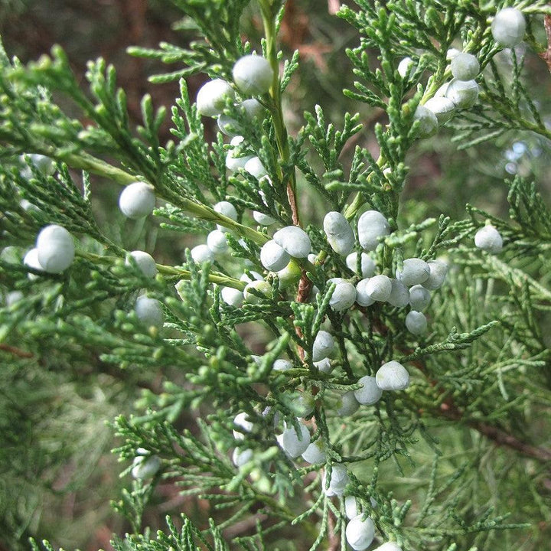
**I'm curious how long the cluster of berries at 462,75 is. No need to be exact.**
1 inch

